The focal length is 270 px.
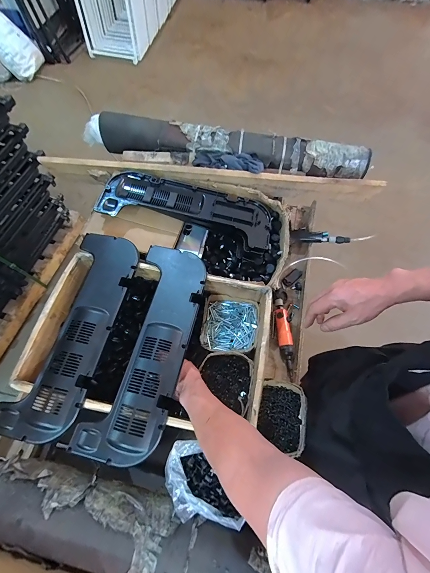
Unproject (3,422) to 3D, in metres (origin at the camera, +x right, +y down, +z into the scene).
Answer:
(-0.406, 0.263, 0.516)

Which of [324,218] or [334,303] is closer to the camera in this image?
[334,303]

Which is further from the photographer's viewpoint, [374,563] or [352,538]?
[352,538]

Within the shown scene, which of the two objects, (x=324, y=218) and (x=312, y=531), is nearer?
(x=312, y=531)

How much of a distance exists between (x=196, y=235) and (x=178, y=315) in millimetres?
320

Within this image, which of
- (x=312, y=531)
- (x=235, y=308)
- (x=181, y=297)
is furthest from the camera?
(x=235, y=308)

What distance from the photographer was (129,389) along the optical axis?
54.4cm

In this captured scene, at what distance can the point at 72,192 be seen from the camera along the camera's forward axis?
1.873 metres

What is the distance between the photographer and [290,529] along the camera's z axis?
260mm

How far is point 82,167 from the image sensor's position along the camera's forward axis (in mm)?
860

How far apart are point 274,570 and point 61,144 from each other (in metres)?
2.773

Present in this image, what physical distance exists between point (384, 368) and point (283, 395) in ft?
1.056

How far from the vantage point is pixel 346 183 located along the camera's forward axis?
0.834 m

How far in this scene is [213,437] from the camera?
1.365 ft

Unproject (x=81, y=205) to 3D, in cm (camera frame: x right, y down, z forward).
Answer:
(-96.6, -58.6, 193.6)

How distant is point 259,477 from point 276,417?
0.371m

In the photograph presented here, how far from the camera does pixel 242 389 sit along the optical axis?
0.661 metres

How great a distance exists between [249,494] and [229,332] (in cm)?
42.9

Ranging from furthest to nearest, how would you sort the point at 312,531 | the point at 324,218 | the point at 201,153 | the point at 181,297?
the point at 324,218, the point at 201,153, the point at 181,297, the point at 312,531

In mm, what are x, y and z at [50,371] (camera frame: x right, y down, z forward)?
(-334, 173, 543)

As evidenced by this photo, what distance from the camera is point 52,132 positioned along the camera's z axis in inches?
85.56

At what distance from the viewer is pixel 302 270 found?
0.926 metres

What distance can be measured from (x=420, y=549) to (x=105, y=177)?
40.02 inches
